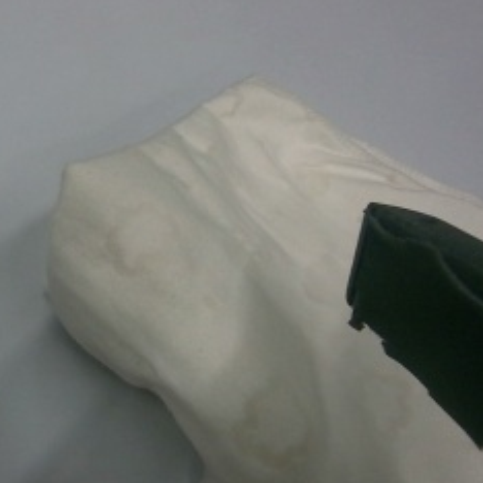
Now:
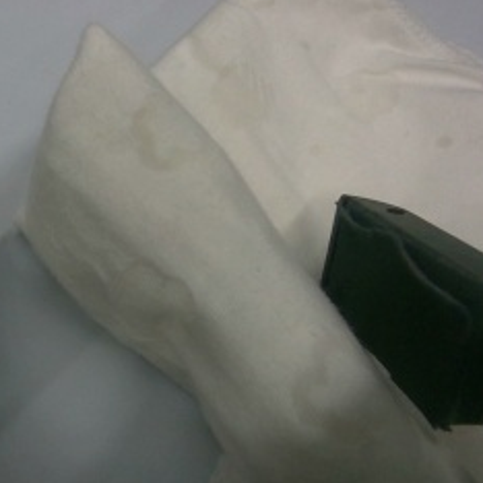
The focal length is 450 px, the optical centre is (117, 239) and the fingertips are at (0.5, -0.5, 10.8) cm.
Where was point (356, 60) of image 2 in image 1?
[297, 155]
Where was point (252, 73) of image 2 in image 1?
[226, 156]
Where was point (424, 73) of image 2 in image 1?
[345, 167]
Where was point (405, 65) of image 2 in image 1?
[332, 161]
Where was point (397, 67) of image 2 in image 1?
[326, 162]
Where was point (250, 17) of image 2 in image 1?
[219, 121]
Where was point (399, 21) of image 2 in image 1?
[325, 130]
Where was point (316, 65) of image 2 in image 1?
[270, 156]
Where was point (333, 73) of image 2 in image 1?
[282, 163]
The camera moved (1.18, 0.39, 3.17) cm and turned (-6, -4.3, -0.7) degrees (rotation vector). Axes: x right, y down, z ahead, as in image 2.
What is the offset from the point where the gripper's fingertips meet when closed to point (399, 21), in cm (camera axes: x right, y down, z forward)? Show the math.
In image 1: (325, 130)
Lens distortion: small
Corrected for the turn = (325, 130) rotated by (6, 4.3, 0.7) degrees = (377, 76)
Parallax in y = 76 - 21 = 55 px
Pixels from centre = 76 - 239 = -163 px
Depth = (focal length * move down - pixels from centre * move ahead) / parallax = (450 * 0.39 - (-163) * 3.17) / 55 = (175.5 - (-516.71)) / 55 = 692.21 / 55 = 12.6 cm
Right of the camera = (x - centre x) * depth / focal length = (399 - 117) * 12.6 / 450 = 7.9 cm
Down from the camera = (y - centre y) * depth / focal length = (21 - 239) * 12.6 / 450 = -6.1 cm
From the fingertips = (right, down, depth) - fingertips = (7.9, -6.1, 12.6) - (0.5, -0.5, 10.8) = (7.4, -5.6, 1.8) cm
If I closed now, would that point be between the fingertips? no
